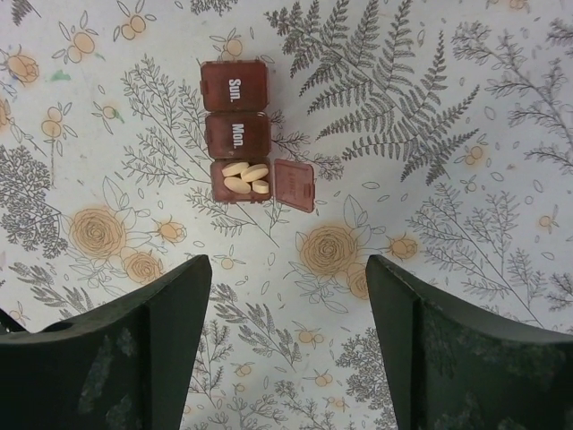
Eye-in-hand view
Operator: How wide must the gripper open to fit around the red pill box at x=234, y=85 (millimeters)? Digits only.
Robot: 28
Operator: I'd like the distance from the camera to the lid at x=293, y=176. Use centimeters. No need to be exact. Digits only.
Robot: 21
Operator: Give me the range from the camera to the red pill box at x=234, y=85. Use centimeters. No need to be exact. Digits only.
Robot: 21
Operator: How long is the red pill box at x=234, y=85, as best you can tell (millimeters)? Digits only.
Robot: 39
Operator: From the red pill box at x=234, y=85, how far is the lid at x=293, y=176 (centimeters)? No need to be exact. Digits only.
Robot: 6
